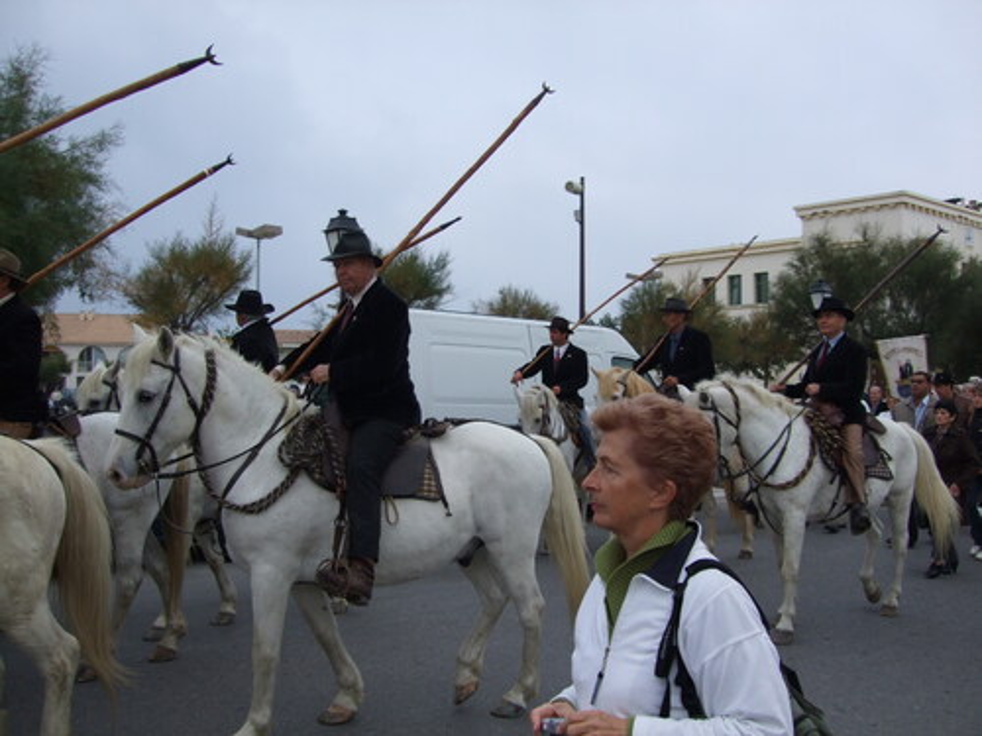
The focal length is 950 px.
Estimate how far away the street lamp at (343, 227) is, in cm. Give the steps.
Endpoints: (325, 243), (355, 218)
Real size: about 26.5 cm
Size in pixels = sqrt((355 - 325)^2 + (243 - 218)^2) = 39 px
Depth = focal length * real size / size in pixels = 950 * 26.5 / 39 = 645.5 cm
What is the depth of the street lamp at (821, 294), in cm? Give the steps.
Endpoints: (830, 286), (811, 306)
Real size: about 31.0 cm
Size in pixels = sqrt((830 - 811)^2 + (306 - 286)^2) = 28 px
Depth = focal length * real size / size in pixels = 950 * 31.0 / 28 = 1051.8 cm
